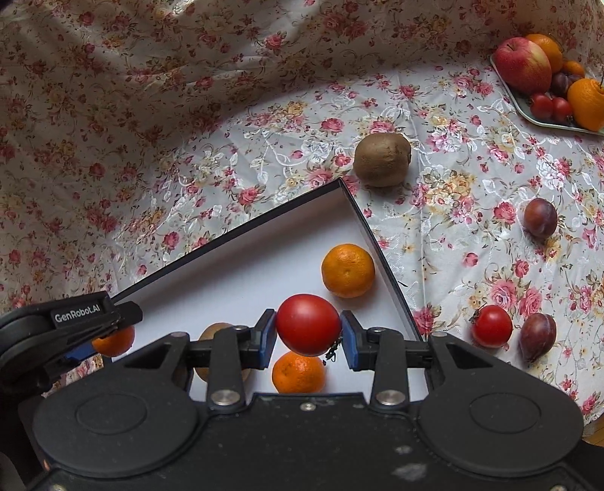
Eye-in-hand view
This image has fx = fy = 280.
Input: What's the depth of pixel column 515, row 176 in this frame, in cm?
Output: 22.0cm
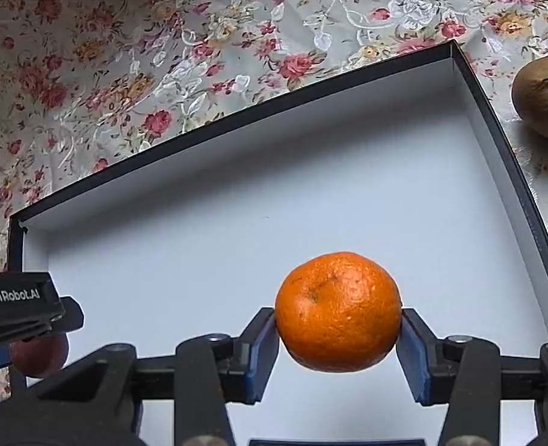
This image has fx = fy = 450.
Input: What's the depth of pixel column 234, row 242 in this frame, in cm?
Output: 25.7cm
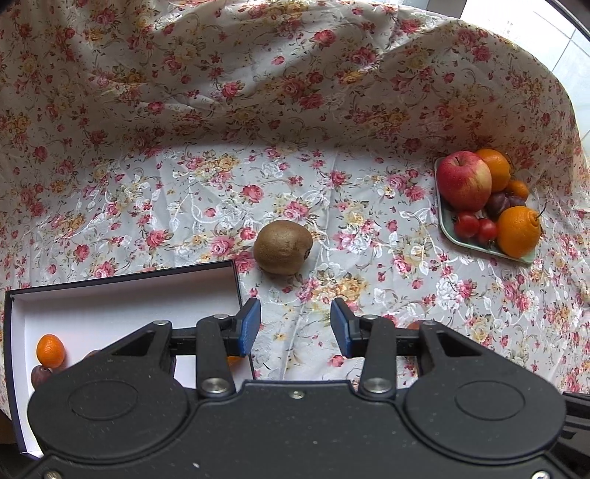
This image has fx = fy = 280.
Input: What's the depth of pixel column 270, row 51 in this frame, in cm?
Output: 26.8cm
